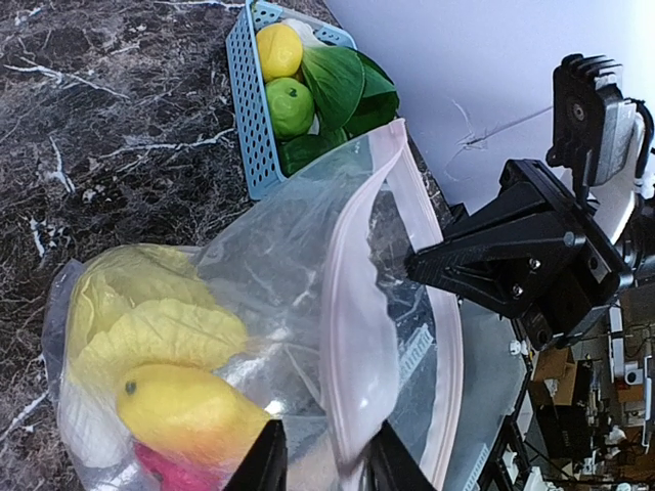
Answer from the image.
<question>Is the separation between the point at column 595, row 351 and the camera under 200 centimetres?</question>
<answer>no</answer>
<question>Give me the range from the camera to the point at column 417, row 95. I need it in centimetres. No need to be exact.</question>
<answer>73 centimetres</answer>
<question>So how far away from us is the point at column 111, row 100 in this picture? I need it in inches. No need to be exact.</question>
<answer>13 inches</answer>
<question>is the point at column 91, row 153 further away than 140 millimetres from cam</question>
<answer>yes</answer>
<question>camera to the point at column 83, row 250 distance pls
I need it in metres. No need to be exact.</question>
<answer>0.29 metres</answer>
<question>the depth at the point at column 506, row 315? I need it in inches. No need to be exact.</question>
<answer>7 inches</answer>
